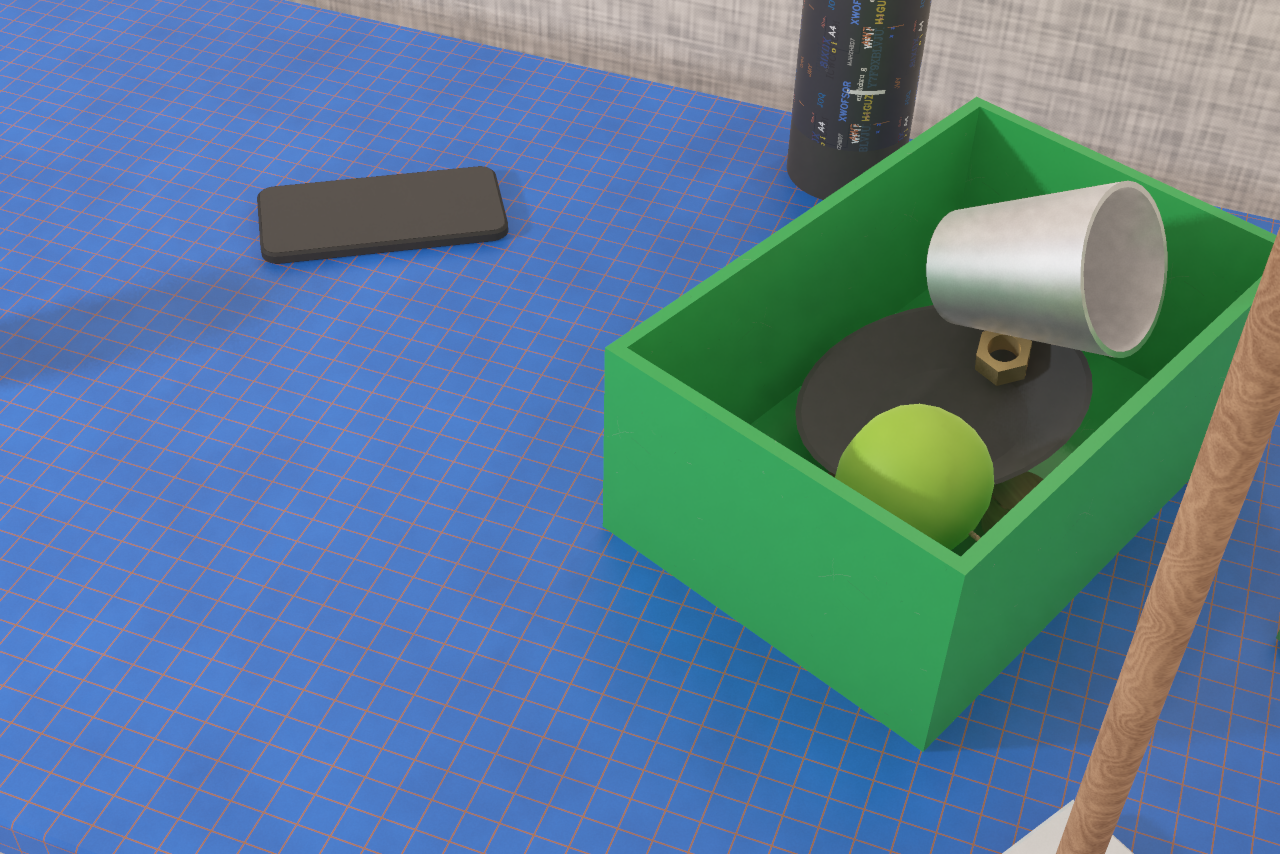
The nut located at <999, 368> lies at roughly 33.2 in from the camera.
Measured from the camera, the cup located at <1042, 268> is 30.7 in away.
The estimated distance from the cup located at <1042, 268> to the nut located at <999, 368> is 3.0 in.
